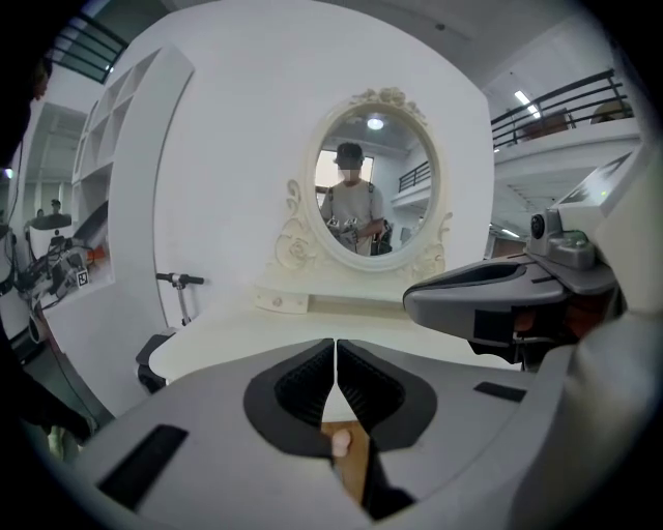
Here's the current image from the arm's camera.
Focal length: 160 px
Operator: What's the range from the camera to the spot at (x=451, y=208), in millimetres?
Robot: 524 mm
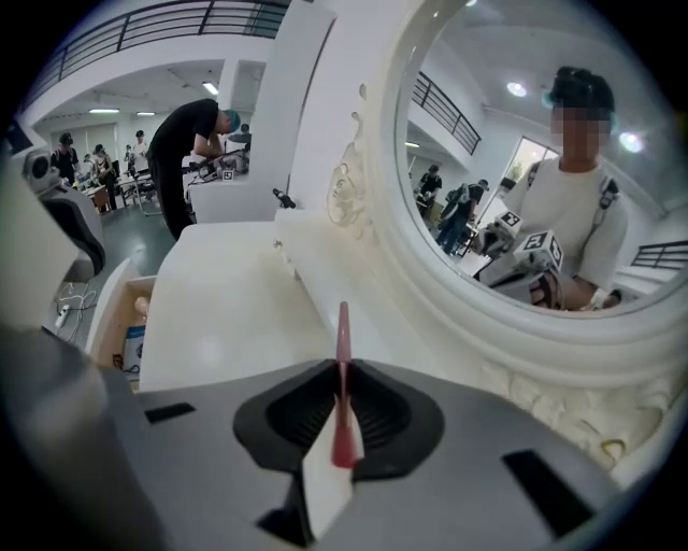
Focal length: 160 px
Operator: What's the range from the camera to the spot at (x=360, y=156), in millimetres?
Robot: 264 mm
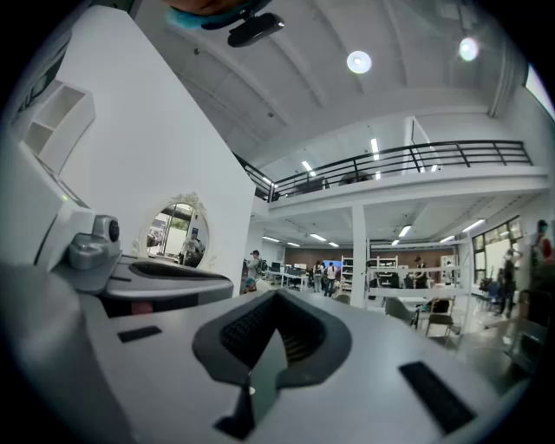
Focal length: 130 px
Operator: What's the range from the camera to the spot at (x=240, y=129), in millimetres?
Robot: 3855 mm
